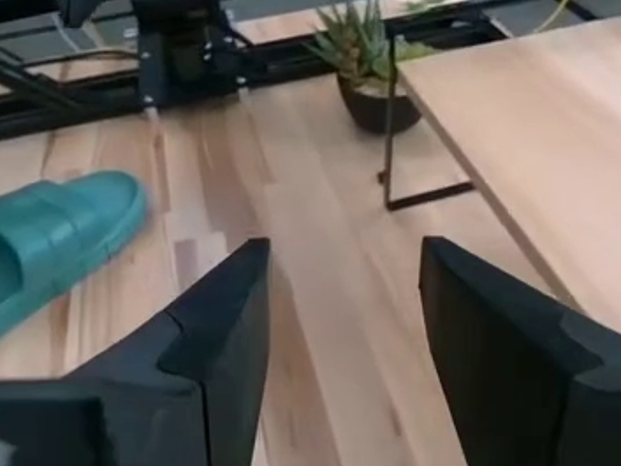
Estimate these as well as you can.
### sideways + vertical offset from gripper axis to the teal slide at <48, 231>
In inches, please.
Left 8.3in / down 6.0in

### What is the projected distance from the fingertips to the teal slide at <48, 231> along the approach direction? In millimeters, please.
About 302mm

